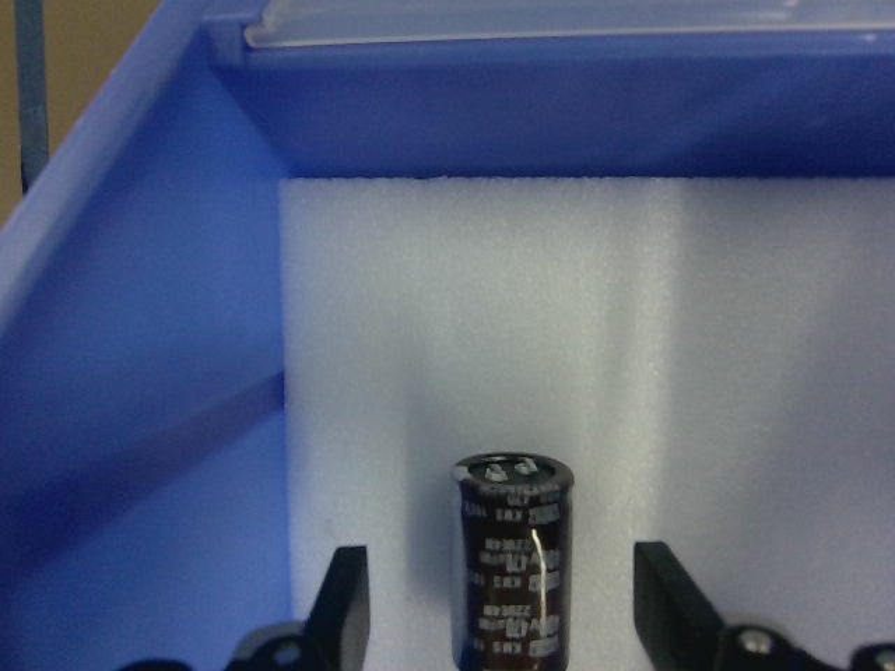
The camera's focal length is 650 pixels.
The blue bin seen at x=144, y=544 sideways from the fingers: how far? left: 0.074 m
